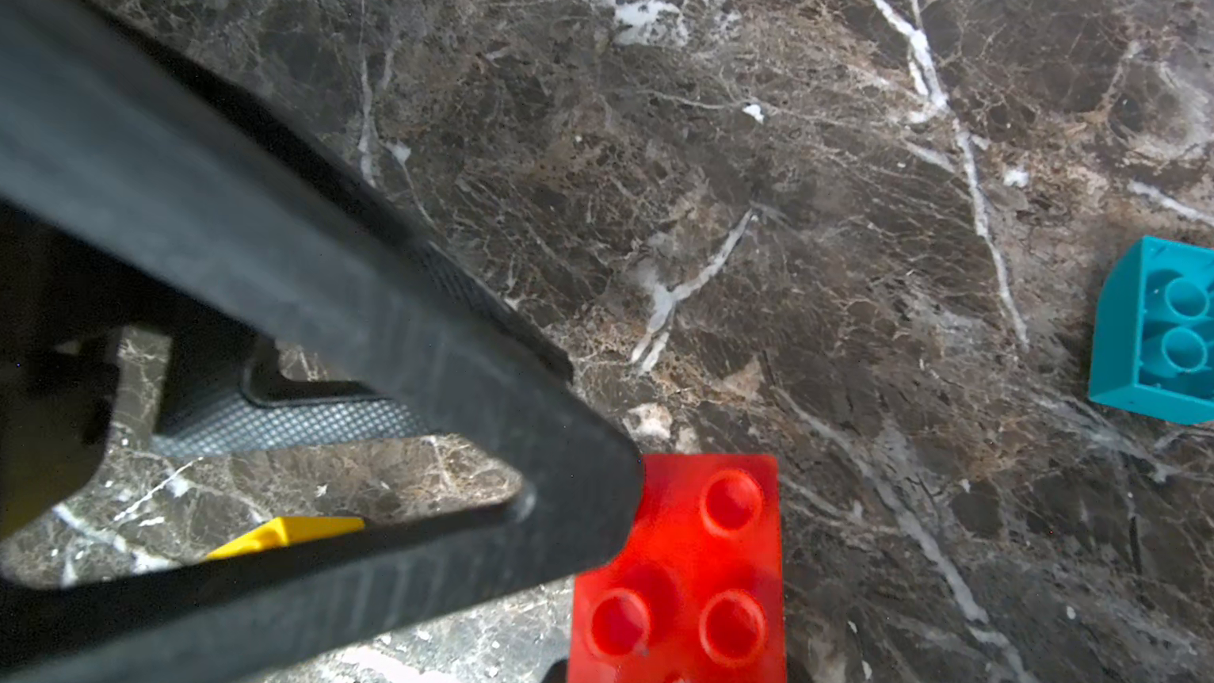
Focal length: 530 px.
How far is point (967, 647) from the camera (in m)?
0.17
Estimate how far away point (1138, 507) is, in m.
0.17
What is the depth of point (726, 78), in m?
0.21
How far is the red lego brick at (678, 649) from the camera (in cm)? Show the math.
Real size ≈ 3.1 cm
Opposite edges: (570, 649), (784, 649)
Size in pixels = 784 - 570 = 214 px
Distance from the camera = focal length × real size / size in pixels = 530 × 3.1 / 214 = 7.7 cm
